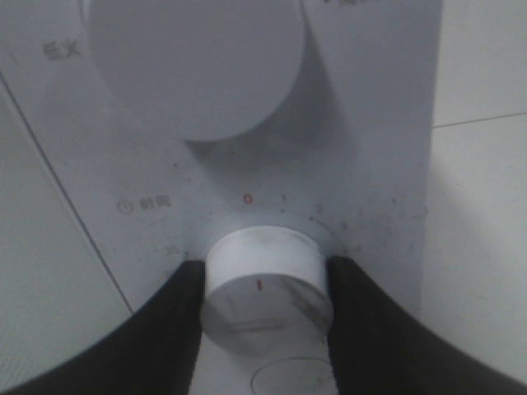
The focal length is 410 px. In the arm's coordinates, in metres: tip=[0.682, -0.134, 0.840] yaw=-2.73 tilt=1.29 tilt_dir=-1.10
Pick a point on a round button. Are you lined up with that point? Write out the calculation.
Round button: at (202, 69)
Where the gripper would land if lowered straight down: (264, 287)
Gap right in the picture ≈ 0.001 m
Gap up in the picture ≈ -0.004 m
Picture right, in the arm's axes = (cos(yaw), sin(yaw)) = (cos(-2.73), sin(-2.73)) = (-0.916, -0.400)
Picture up, in the arm's axes = (-sin(yaw), cos(yaw)) = (0.400, -0.916)
Move = gap right · picture right + gap up · picture up = 0.001 · (-0.916, -0.400) + (-0.004) · (0.400, -0.916) = (-0.003, 0.003) m
Target = tip + move = (0.682, -0.134) + (-0.003, 0.003) = (0.679, -0.131) m
Distance to move = √((-0.003)² + 0.003²) = 0.004 m
Lined up (within 0.02 m)? 0.004 < 0.02, so yes
